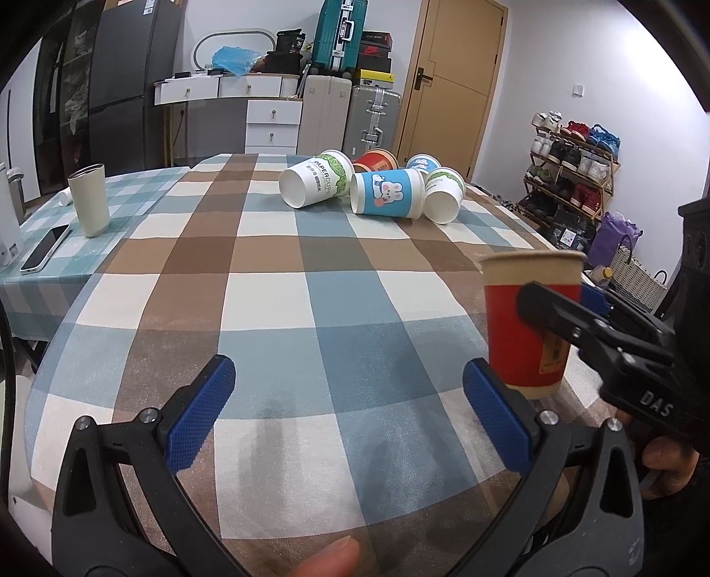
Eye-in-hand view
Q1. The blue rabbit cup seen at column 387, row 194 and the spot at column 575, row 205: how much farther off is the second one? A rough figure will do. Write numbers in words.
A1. nine hundred thirty-four millimetres

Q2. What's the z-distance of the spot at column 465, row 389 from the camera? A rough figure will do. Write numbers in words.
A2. one hundred seven millimetres

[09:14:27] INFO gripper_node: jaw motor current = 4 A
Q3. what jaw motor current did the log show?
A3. 4 A

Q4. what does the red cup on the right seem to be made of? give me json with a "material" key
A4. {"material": "paper"}

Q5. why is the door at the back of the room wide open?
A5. it isn't open, the door at the back is closed.

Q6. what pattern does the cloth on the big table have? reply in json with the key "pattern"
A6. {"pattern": "checked"}

